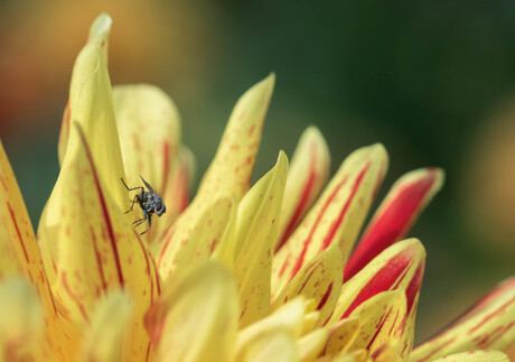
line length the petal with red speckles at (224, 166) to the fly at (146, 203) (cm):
1.3
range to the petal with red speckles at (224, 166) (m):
0.180
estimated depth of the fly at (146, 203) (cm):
17.3
